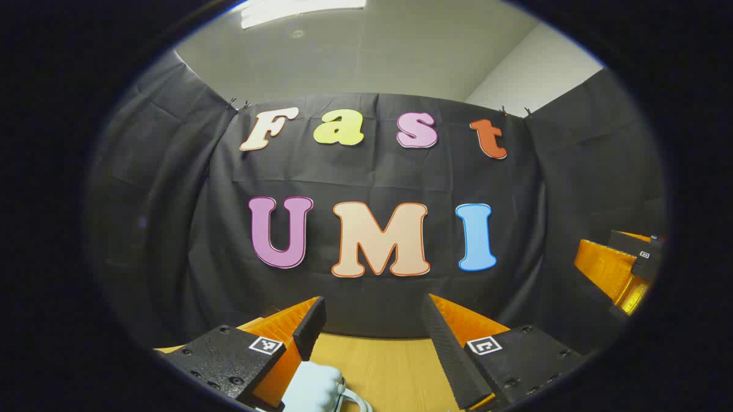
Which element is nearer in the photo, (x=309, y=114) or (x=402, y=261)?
(x=402, y=261)

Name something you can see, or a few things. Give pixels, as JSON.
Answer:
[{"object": "wooden table", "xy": [383, 368]}, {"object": "loop handle", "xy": [366, 406]}]

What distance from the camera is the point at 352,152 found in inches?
27.98

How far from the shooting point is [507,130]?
0.704m

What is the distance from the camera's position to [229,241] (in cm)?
65.8

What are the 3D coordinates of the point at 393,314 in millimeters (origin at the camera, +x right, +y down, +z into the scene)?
(88, 429, 577)

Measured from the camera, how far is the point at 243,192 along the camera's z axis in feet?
2.273

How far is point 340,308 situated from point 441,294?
357 mm

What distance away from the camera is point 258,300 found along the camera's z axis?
2.035ft

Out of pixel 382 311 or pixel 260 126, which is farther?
pixel 260 126

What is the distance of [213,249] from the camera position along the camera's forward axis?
2.131 ft

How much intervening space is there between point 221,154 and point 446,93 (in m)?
2.558

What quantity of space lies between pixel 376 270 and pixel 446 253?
9.66 inches

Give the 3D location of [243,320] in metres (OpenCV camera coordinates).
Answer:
(-0.574, 0.582, 0.605)

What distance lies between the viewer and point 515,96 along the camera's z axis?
1.166 metres

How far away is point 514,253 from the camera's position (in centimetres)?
58.2

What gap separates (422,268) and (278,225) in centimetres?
53.4
